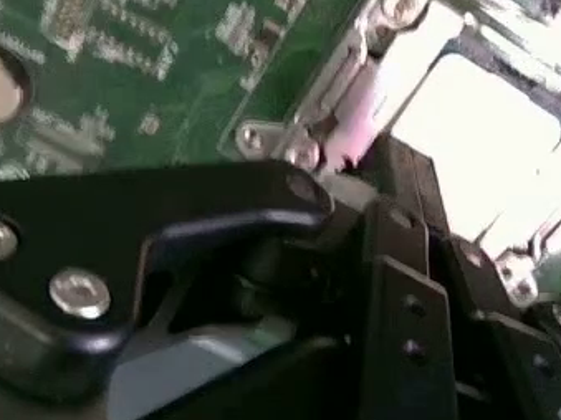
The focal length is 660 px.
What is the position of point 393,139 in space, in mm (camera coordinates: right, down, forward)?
(26, -16, 150)

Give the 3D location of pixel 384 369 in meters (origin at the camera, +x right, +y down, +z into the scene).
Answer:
(0.012, 0.019, 0.076)

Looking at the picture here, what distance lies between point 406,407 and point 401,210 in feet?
0.18

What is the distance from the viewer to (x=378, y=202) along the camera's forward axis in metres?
0.12

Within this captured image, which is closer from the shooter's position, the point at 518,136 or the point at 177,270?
the point at 177,270

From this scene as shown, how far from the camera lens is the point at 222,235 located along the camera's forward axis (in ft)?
0.32

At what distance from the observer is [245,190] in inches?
4.15

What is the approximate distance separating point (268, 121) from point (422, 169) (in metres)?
0.05

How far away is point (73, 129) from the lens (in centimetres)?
18.4

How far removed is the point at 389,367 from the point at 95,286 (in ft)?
0.12

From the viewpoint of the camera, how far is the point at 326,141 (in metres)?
0.17

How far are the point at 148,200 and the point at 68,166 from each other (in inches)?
4.12

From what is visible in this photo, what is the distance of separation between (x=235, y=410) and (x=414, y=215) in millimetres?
61

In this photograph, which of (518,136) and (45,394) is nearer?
(45,394)

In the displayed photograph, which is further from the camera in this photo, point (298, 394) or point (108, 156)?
point (108, 156)

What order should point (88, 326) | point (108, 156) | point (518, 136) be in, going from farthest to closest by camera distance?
point (108, 156)
point (518, 136)
point (88, 326)

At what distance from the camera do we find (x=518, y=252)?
7.34 inches

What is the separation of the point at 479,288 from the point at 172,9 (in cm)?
10.4

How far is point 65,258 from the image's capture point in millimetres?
78

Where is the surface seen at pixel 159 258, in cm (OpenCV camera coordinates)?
(-1.6, 0.7, 9.0)

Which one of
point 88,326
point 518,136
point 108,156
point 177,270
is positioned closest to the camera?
point 88,326

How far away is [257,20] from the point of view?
16.5cm

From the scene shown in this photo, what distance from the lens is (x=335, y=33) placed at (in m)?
0.17
